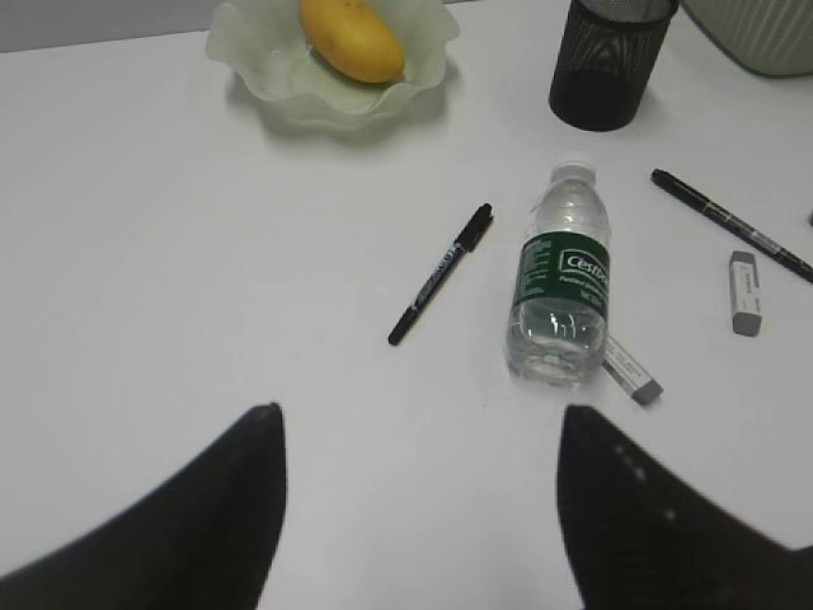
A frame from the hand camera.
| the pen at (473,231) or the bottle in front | bottle |
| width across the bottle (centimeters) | 5.4 |
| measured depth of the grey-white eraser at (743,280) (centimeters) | 44.0 |
